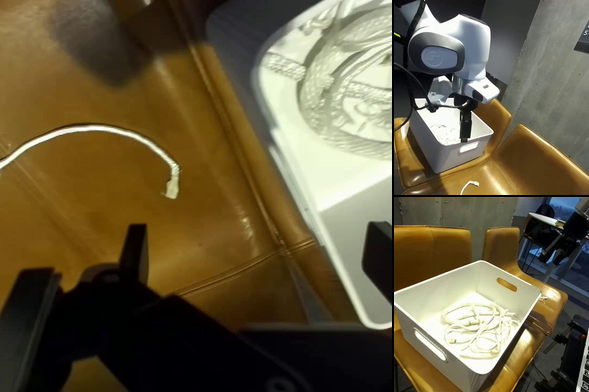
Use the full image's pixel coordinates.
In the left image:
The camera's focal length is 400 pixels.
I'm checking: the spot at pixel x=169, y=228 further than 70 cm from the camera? no
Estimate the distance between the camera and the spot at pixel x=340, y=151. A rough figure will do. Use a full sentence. The range from the camera to the spot at pixel x=340, y=151 is 44 cm.
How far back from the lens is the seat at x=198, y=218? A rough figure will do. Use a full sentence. The seat at x=198, y=218 lies at roughly 47 cm from the camera.
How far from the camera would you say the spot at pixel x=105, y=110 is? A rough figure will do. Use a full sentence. The camera's distance to the spot at pixel x=105, y=110 comes out to 39 cm.
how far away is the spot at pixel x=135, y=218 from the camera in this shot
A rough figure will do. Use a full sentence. As far as I can tell, the spot at pixel x=135, y=218 is 46 cm from the camera.
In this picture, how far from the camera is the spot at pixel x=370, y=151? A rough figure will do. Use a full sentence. The spot at pixel x=370, y=151 is at a depth of 45 cm.
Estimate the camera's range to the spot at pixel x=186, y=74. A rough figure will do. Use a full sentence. From the viewpoint of this photo, the spot at pixel x=186, y=74 is 39 cm away.
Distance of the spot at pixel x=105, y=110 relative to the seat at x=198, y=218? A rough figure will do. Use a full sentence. The distance of the seat at x=198, y=218 from the spot at pixel x=105, y=110 is about 17 cm.
